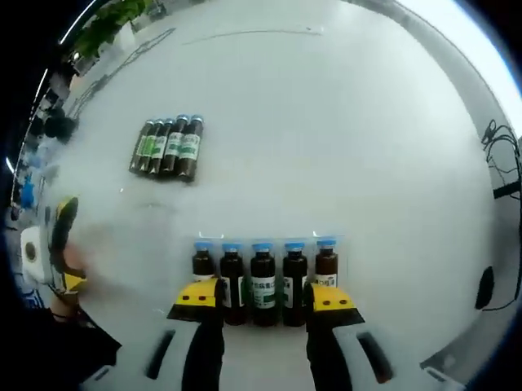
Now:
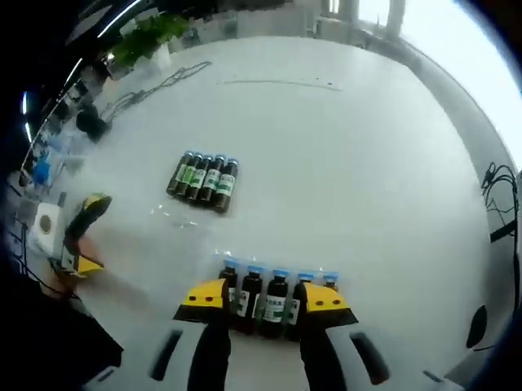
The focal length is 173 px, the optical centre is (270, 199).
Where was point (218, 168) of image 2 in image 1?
[180, 130]
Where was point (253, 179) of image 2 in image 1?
[222, 135]
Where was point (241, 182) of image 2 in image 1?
[208, 140]
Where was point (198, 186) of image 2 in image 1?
[160, 155]
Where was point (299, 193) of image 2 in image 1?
[280, 144]
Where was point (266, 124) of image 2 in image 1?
[234, 73]
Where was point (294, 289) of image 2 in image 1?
[282, 263]
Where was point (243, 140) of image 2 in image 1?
[209, 94]
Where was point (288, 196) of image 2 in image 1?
[266, 150]
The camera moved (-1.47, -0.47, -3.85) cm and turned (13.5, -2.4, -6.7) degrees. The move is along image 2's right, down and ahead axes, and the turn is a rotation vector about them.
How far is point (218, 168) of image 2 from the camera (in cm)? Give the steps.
Match in image 1: (180, 130)
Lens distortion: too large to triangulate
Depth by eye ≈ 20.6 cm
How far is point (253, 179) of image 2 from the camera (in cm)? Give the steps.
Match in image 1: (222, 135)
Lens distortion: too large to triangulate
Depth by eye ≈ 21.2 cm
